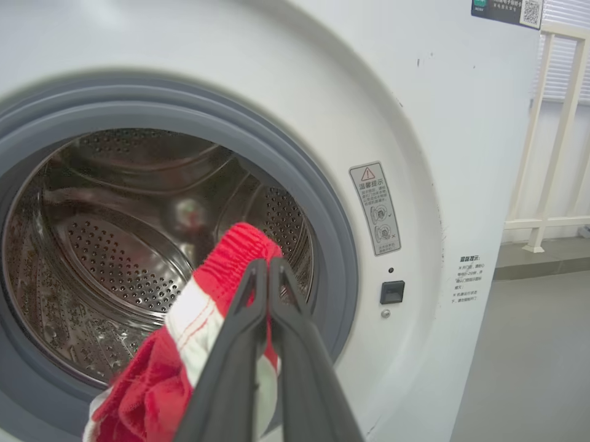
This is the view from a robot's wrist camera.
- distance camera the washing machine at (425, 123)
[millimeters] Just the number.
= 217
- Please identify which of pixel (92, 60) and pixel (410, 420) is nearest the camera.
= pixel (92, 60)
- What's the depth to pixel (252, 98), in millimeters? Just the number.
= 198
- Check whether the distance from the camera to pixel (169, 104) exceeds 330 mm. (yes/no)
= No
